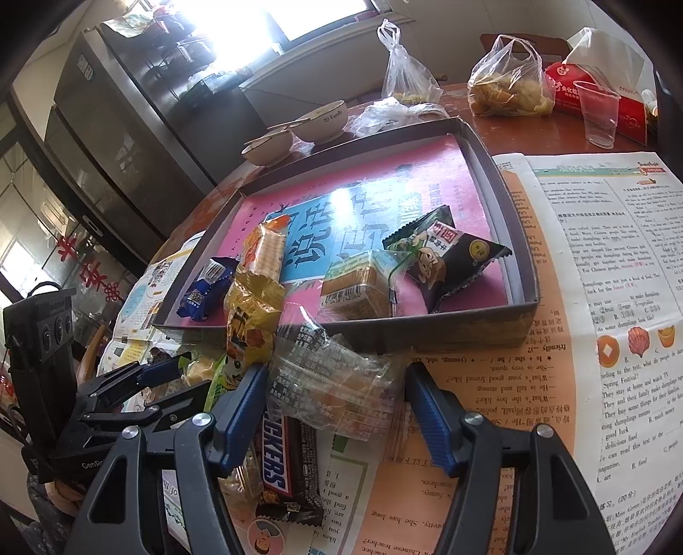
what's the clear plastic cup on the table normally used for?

holding drinks

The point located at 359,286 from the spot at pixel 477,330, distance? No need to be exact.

0.06 metres

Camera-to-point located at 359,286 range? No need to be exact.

0.12 metres

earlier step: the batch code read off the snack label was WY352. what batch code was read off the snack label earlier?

the batch code was WY352.

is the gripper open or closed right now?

it looks open

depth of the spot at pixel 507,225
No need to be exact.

0.12 metres

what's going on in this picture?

a gripper is over a newspaper-covered table with wrapped snacks, some of them in a shallow box with a pink inside.

